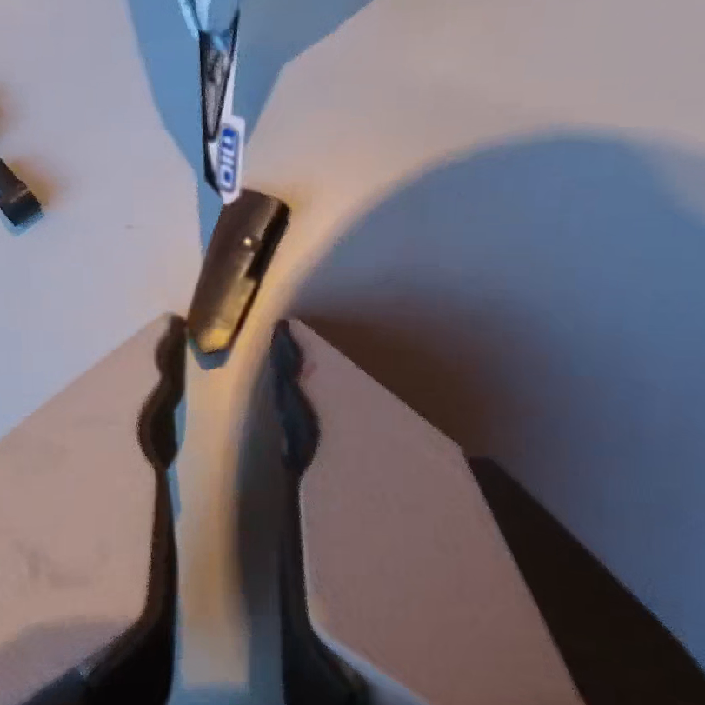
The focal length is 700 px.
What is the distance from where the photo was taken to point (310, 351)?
0.12m

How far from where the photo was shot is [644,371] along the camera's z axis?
6.47 inches

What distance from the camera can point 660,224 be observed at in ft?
0.57

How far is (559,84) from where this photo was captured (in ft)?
0.59

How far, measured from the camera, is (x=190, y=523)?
5.61 inches
